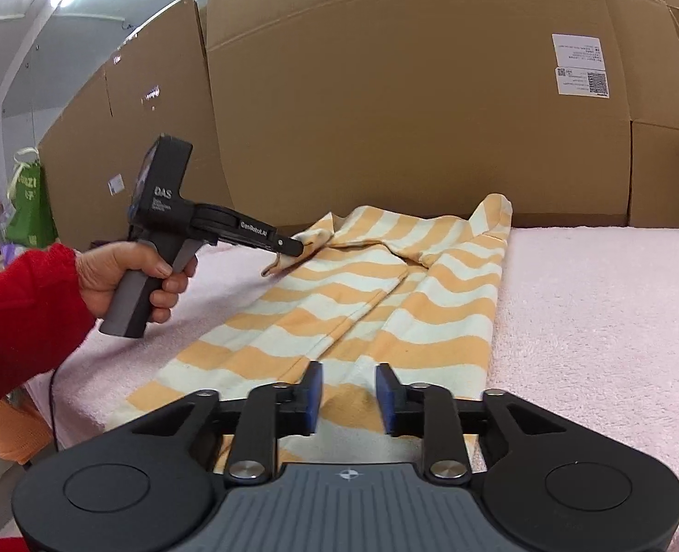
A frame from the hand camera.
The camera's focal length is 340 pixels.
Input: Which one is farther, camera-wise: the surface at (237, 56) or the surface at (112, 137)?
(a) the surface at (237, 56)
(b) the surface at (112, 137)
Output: b
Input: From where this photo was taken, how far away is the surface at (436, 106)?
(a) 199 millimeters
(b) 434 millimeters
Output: b
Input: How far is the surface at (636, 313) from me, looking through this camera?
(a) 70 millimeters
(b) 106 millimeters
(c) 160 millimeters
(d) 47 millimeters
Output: c
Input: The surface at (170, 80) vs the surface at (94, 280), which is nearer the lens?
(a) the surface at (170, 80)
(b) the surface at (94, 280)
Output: b
